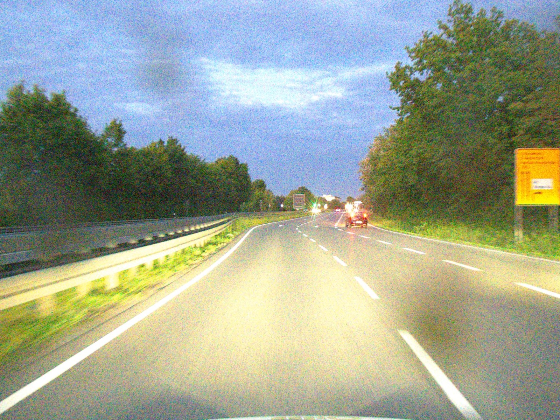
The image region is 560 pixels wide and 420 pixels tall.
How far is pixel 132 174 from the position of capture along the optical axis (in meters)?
59.9

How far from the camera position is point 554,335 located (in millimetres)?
7415

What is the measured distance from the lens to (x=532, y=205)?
25.8 metres

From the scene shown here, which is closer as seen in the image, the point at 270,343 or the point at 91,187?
the point at 270,343

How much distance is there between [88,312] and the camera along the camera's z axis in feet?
27.5

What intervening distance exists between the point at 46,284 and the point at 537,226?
1077 inches

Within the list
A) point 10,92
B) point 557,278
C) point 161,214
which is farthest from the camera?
point 161,214

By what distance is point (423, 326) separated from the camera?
7818 mm

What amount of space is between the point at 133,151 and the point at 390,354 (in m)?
62.8

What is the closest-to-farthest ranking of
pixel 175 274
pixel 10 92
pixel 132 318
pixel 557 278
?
pixel 132 318 → pixel 175 274 → pixel 557 278 → pixel 10 92

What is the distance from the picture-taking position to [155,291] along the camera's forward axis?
10.5 m

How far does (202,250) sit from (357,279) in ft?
28.8

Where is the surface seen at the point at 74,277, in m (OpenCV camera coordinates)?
(-2.78, 0.88, 7.69)

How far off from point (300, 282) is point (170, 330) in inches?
216

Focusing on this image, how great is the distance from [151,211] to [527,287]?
6242cm

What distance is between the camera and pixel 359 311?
8.94m

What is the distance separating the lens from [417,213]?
199ft

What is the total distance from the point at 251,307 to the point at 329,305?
4.31 ft

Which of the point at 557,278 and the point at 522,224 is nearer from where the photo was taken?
the point at 557,278

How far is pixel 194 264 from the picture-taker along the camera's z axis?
15.6 meters

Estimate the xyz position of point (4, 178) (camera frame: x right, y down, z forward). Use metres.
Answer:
(-19.41, -2.11, 39.96)

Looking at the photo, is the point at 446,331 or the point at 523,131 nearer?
the point at 446,331

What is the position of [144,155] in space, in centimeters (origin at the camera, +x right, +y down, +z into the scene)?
(-1583, -600, 6604)
